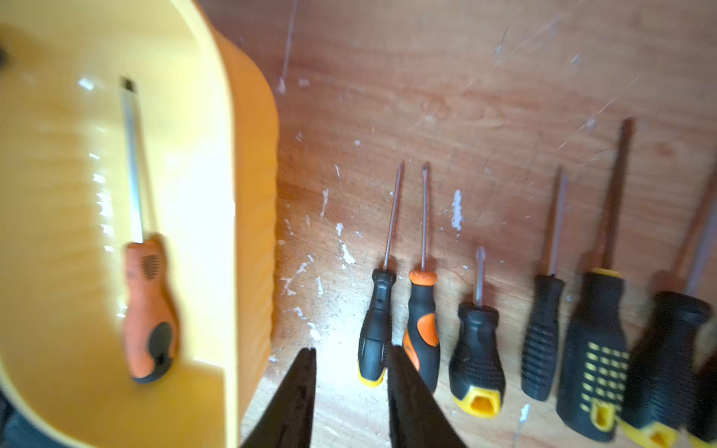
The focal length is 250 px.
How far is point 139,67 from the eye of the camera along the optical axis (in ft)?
0.515

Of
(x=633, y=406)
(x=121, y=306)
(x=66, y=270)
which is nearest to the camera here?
(x=633, y=406)

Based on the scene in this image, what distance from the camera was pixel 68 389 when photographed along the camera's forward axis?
0.569 ft

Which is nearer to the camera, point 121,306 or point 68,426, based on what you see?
point 68,426

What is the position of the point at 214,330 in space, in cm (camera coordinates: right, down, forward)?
(-10.6, 8.0, 19.5)

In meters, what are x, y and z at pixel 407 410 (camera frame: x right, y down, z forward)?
(0.015, 0.048, 0.068)

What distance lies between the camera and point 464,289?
18.5 centimetres

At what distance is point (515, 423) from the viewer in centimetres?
17.7

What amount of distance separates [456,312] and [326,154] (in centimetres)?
15.1

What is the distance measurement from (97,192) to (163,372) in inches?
5.24

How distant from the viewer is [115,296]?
20.2 cm

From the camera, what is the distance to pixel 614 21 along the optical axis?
0.171m

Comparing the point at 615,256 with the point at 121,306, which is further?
the point at 121,306

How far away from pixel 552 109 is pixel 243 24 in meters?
0.257

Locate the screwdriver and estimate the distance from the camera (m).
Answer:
(149, 310), 0.180 m

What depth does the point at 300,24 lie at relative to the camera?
0.212 m

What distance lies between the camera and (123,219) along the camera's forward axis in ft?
0.613

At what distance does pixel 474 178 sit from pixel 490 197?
0.017 m
